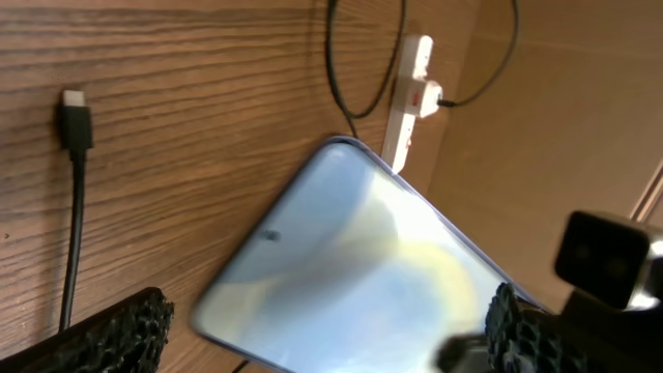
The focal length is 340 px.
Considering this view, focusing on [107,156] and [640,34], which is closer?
[107,156]

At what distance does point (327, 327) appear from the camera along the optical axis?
111 mm

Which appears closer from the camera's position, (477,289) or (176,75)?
(477,289)

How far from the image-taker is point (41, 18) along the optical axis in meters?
0.140

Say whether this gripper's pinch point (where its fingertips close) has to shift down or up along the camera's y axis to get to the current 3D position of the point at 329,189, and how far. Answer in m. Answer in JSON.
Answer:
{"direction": "up", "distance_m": 0.033}

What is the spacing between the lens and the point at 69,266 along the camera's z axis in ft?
0.567

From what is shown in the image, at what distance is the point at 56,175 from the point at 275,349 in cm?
14.2

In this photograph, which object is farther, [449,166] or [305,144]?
[449,166]

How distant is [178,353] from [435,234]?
26.6 cm

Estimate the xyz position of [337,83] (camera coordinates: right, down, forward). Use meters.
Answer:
(0.005, -0.105, 0.341)

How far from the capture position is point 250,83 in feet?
0.822

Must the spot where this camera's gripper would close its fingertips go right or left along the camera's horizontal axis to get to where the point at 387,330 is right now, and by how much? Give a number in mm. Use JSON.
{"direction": "right", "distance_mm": 21}

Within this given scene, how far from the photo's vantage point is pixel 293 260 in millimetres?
100

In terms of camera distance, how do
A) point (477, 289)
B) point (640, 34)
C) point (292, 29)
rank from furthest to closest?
1. point (640, 34)
2. point (292, 29)
3. point (477, 289)

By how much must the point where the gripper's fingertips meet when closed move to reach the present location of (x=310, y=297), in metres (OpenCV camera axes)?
(-0.006, 0.001, 0.010)

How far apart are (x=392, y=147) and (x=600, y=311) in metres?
0.372

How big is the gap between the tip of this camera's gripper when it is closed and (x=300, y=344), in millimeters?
24

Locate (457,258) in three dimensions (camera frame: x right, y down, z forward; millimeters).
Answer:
(45, 26, 121)

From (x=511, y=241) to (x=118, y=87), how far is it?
88.7 cm

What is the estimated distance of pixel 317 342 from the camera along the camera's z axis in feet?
0.363

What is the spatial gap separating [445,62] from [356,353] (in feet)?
2.179

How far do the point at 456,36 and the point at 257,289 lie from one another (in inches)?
28.09

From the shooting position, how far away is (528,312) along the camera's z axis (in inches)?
3.15

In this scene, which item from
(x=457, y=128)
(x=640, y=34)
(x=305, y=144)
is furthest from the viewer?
(x=457, y=128)

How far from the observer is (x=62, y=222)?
0.567 ft

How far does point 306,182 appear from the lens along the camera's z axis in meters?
0.094

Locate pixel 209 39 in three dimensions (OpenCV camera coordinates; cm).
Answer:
(-7.7, -9.2, 21.0)
